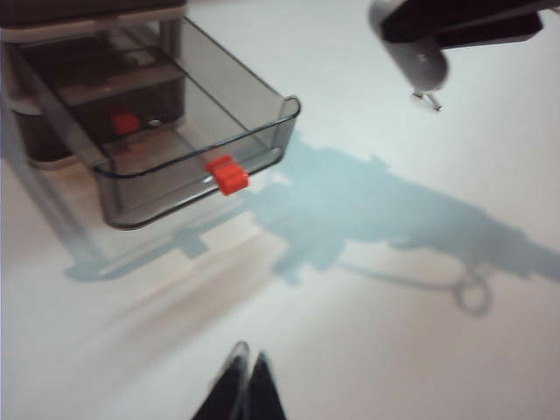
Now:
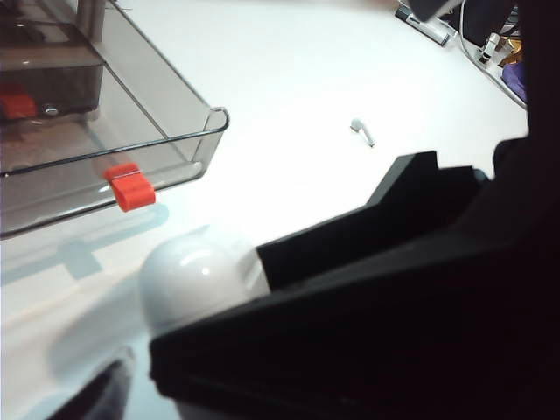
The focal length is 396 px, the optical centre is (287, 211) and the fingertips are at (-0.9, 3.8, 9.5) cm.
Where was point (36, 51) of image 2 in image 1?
[132, 74]
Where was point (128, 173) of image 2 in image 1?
[224, 164]
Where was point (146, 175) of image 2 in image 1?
[238, 164]
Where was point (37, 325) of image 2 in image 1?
[167, 297]
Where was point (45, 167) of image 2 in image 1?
[168, 165]
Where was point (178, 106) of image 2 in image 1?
[254, 101]
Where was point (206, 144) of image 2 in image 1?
[283, 131]
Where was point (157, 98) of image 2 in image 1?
[235, 97]
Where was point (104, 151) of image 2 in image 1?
[205, 147]
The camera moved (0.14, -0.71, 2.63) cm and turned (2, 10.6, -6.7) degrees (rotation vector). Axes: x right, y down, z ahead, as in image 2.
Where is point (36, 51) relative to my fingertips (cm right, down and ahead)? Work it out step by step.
Match in image 1: (132, 74)
Lens distortion: small
With the camera's turn undone = (132, 74) rotated by (-2, -10.6, 6.7) degrees = (61, 55)
Disparity in x = 61 − 36 = 25 px
Pixels from centre = 61 − 287 = -226 px
Depth = (focal length × move right − pixels from centre × move ahead) / disparity = (396 × 0.14 − (-226) × 2.63) / 25 = (55.44 − (-594.38)) / 25 = 649.82 / 25 = 26.0 cm
Right of the camera = (x − centre x) × depth / focal length = (36 − 287) × 26.0 / 396 = -16.5 cm
Down from the camera = (y − centre y) × depth / focal length = (51 − 211) × 26.0 / 396 = -10.5 cm
Offset = (right, down, depth) − fingertips = (-16.5, -10.5, 26.0) − (-0.9, 3.8, 9.5) = (-15.6, -14.3, 16.5) cm
If I closed now, would that point be between the fingertips? no
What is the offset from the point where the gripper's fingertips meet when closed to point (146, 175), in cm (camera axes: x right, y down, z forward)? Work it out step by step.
Match in image 1: (238, 164)
Lens distortion: small, but there's too little parallax to triangulate reliably
Depth by eye ≈ 20.4 cm
Right of the camera = (x − centre x) × depth / focal length = (146 − 287) × 20.4 / 396 = -7.3 cm
Down from the camera = (y − centre y) × depth / focal length = (175 − 211) × 20.4 / 396 = -1.9 cm
Offset = (right, down, depth) − fingertips = (-7.3, -1.9, 20.4) − (-0.9, 3.8, 9.5) = (-6.4, -5.7, 10.9) cm
If I closed now, would that point be between the fingertips? no
